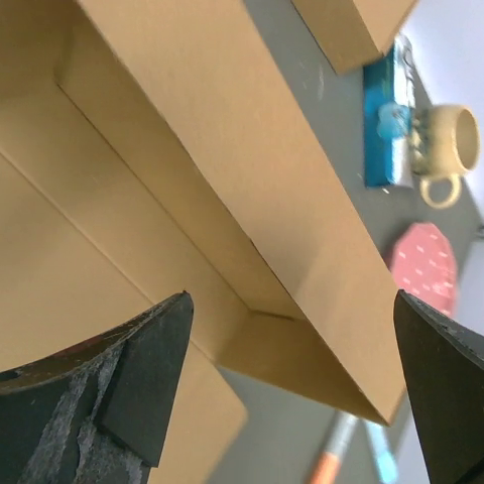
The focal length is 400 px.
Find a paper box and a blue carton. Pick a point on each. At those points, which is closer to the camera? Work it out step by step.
Paper box: at (355, 30), depth ≈ 41.4 cm
Blue carton: at (388, 88), depth ≈ 48.6 cm
Comparison: 41.4 < 48.6
Closer: paper box
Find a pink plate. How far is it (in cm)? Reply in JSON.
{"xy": [421, 261], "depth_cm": 58.4}
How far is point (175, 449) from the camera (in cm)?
32.3
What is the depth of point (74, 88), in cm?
25.6
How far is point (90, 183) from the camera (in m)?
0.278
